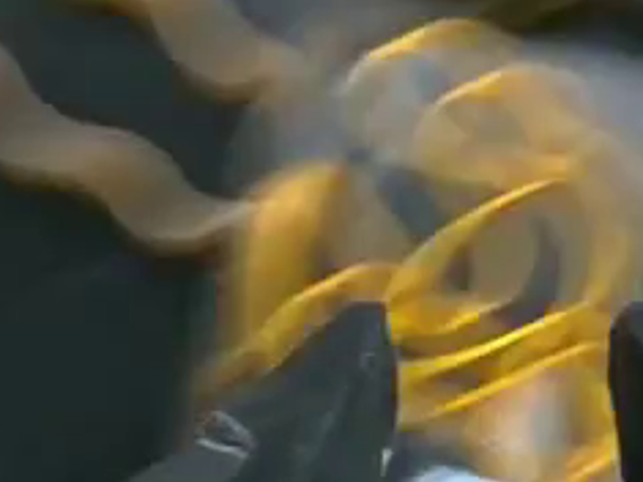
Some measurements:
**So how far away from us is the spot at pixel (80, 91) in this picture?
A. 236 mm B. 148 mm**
A.

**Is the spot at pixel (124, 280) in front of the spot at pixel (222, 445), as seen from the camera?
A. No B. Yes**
A.

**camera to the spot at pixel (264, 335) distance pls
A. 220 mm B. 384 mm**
A.

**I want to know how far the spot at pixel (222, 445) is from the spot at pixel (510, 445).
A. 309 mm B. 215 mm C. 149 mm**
C.

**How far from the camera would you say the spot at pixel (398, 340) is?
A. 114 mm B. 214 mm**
B.

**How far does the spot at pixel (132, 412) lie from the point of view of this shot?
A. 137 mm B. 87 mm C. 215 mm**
C.

